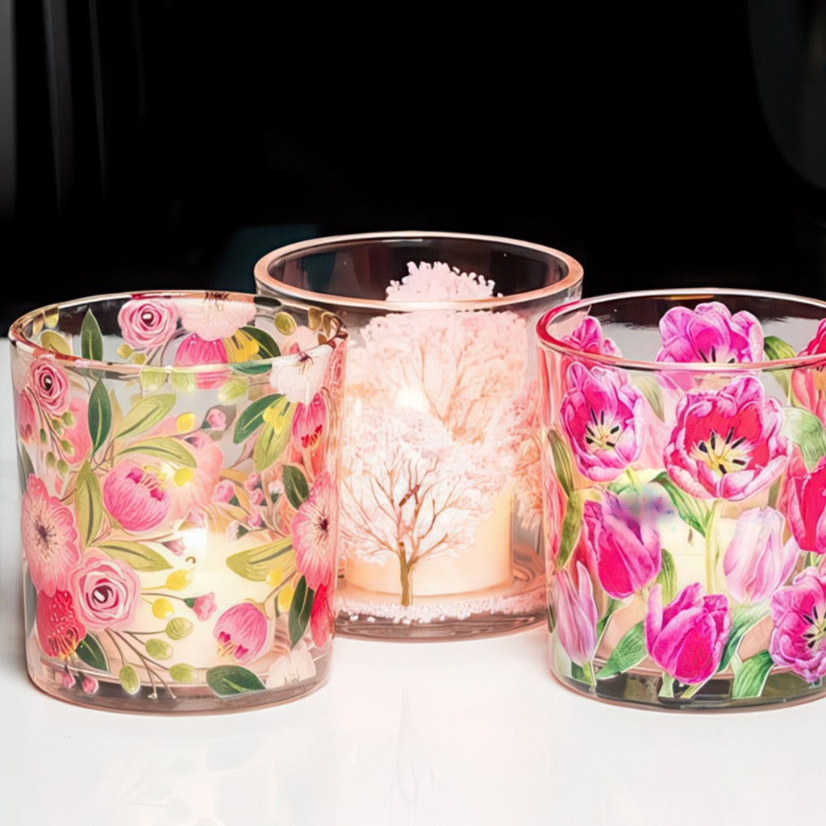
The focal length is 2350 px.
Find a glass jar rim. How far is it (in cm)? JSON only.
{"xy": [169, 295], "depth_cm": 59.6}
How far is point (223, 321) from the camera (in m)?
0.596
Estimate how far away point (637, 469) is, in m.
0.548
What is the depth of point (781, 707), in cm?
56.0
